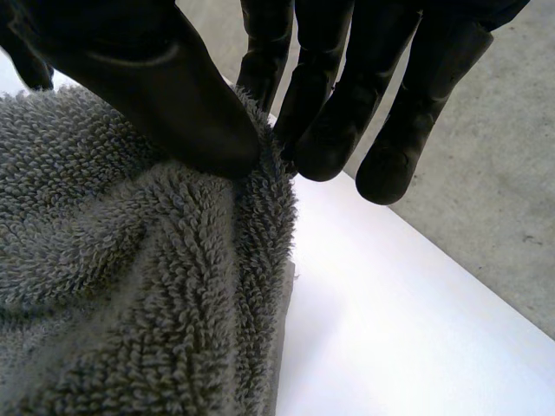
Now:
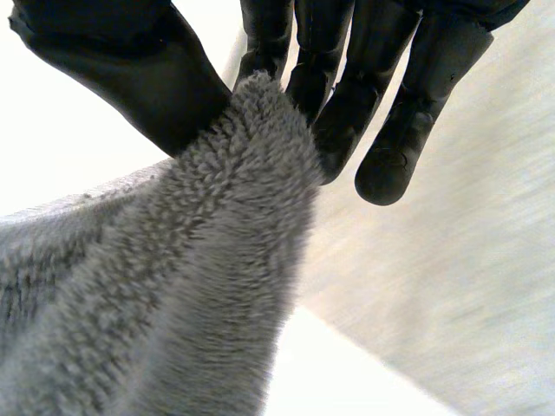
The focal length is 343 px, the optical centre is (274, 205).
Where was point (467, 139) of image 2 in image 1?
out of view
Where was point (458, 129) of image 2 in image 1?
out of view
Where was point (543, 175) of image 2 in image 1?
out of view
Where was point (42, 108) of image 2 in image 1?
out of view
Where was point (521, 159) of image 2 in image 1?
out of view
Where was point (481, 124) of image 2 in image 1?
out of view
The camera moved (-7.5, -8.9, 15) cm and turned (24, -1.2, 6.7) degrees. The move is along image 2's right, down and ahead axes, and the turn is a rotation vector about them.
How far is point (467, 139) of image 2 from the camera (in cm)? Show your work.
Match in image 1: out of view, so can't triangulate
Estimated depth ≈ 53.7 cm
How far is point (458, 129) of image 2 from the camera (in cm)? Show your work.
Match in image 1: out of view, so can't triangulate
Estimated depth ≈ 54.5 cm
